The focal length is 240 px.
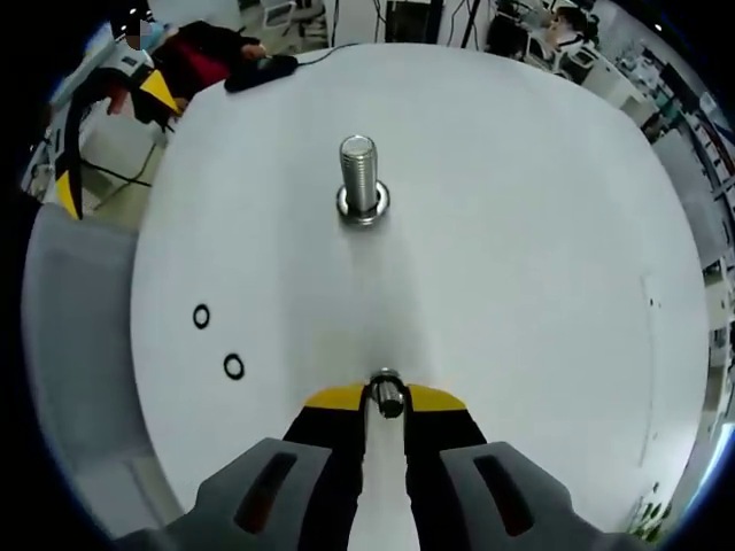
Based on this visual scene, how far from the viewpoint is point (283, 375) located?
0.142 meters

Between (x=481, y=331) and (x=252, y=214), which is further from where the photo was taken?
(x=252, y=214)

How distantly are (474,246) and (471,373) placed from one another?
8.8 centimetres

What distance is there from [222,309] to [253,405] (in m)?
0.073

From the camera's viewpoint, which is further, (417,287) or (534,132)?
(534,132)

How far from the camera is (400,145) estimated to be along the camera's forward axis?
188 mm

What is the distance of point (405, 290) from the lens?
0.156 m

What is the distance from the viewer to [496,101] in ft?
0.701

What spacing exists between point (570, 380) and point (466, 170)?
196 millimetres

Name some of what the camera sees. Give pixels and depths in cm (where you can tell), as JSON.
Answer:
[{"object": "small bolt", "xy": [388, 395]}, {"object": "large bolt", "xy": [360, 184], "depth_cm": 12.5}]

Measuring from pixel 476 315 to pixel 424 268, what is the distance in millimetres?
47

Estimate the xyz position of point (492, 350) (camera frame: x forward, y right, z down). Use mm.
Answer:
(146, 78, 47)

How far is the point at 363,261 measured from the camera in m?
0.161

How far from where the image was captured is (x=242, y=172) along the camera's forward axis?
182 millimetres

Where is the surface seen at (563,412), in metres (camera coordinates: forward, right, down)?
(0.131, 0.151, 0.106)

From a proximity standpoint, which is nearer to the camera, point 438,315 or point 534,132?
point 438,315

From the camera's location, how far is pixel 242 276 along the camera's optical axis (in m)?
0.159

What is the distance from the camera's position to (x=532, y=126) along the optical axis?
0.205 meters
